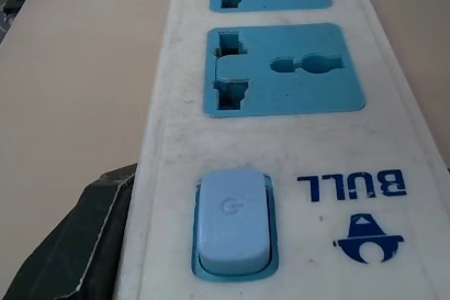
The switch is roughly 1.1cm across.
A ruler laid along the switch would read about 1.7cm.
